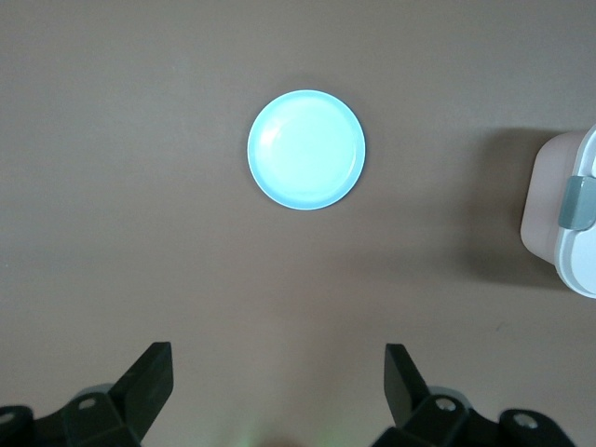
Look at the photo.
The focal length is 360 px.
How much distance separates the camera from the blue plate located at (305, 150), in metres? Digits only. 0.578
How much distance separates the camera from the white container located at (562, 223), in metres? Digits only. 0.444
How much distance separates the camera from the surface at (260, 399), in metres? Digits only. 0.669
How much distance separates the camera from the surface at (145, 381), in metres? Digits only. 0.125
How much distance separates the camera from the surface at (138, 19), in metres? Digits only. 0.558
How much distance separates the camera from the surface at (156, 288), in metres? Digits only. 0.637
